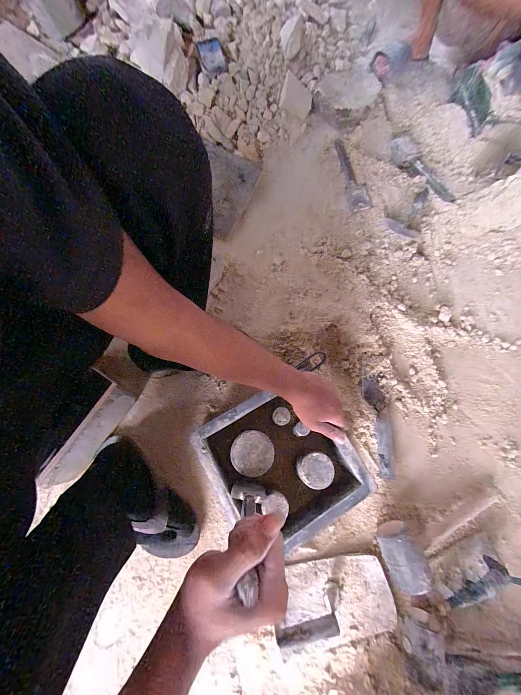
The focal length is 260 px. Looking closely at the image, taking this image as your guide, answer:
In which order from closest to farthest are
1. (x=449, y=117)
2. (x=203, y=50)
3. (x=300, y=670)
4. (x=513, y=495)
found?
1. (x=300, y=670)
2. (x=513, y=495)
3. (x=203, y=50)
4. (x=449, y=117)

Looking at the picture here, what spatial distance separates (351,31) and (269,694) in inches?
71.22

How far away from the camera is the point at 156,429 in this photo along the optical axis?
1.859 feet

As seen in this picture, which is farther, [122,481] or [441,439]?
[441,439]

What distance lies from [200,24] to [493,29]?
2.939 feet

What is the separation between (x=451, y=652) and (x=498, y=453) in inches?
14.94

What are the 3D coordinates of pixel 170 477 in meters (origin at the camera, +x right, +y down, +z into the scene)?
(-0.186, 0.268, 0.530)

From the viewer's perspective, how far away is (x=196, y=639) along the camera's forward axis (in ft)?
0.619

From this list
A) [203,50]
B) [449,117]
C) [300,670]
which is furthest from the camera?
[449,117]

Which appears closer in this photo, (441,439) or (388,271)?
(441,439)

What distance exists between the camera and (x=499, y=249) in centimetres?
69.5

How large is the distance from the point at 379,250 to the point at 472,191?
30.0 cm

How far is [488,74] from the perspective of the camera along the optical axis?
28.57 inches

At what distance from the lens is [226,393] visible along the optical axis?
0.586m

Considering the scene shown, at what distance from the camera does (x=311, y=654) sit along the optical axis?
0.462 meters

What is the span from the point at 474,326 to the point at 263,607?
753 millimetres

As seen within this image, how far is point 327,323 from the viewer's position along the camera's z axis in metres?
0.607

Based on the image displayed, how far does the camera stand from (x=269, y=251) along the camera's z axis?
69.6cm

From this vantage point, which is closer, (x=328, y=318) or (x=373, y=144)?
(x=328, y=318)

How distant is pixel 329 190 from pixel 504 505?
895mm

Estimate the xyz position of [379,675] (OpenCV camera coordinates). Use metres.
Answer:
(0.212, 0.584, 0.459)

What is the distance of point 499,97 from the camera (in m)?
0.684

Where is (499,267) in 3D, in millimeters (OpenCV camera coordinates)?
(649, -216, 700)
